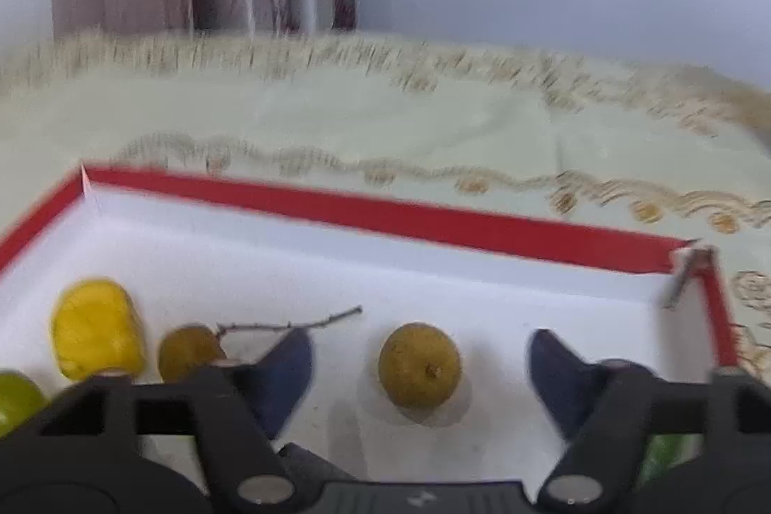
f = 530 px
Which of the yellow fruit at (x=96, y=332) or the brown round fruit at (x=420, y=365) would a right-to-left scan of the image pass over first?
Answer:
The brown round fruit
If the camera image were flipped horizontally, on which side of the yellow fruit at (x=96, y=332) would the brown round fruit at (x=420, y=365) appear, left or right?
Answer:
Left
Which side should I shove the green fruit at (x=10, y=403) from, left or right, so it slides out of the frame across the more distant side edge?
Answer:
Left
